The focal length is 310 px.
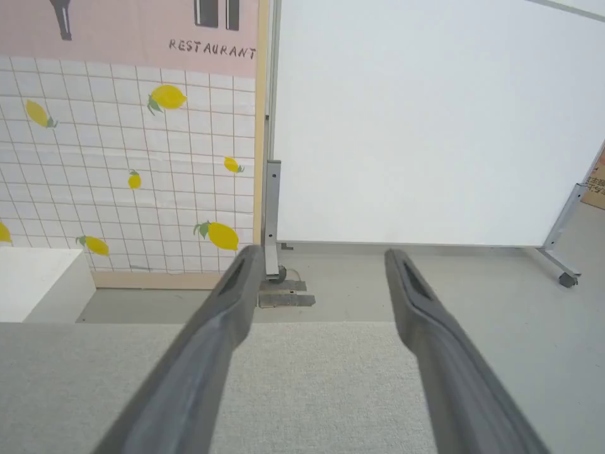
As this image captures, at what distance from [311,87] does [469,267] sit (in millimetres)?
751

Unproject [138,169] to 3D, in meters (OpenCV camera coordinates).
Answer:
(-0.352, -0.123, 0.680)

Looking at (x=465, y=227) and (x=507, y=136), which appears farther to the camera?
(x=465, y=227)

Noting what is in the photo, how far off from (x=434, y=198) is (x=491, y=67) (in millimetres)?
366

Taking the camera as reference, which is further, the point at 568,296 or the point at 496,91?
the point at 568,296

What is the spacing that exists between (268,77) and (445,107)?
1.473 feet

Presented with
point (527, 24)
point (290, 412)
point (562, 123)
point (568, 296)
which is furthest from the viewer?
point (568, 296)

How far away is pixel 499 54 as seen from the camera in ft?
2.339

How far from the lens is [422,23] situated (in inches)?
26.59

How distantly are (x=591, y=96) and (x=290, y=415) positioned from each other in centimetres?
104.4

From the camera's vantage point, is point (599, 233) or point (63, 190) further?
point (599, 233)

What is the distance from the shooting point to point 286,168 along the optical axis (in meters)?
0.851

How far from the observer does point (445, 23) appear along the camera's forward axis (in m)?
0.677

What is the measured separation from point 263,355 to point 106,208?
57.6 cm

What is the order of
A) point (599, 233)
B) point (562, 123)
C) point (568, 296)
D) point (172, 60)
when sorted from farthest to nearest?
point (599, 233), point (568, 296), point (562, 123), point (172, 60)

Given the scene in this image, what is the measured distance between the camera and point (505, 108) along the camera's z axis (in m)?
0.783

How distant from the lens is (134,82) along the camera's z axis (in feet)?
1.943

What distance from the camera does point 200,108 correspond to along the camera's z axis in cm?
62.2

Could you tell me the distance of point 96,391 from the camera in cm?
30.3

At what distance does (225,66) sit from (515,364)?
2.935 feet

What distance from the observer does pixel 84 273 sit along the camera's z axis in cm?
78.6

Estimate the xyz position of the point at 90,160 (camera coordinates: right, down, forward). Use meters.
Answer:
(-0.448, -0.141, 0.664)

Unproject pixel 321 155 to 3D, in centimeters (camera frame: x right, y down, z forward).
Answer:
(5.2, -19.2, 83.3)
